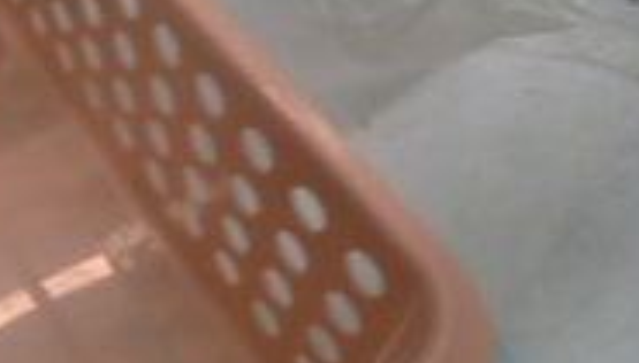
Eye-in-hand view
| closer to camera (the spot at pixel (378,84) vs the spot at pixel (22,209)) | The spot at pixel (22,209). |
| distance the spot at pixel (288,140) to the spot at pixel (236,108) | 0.6 inches. |
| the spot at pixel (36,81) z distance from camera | 8.5 inches. |
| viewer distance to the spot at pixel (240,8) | 9.7 inches. |
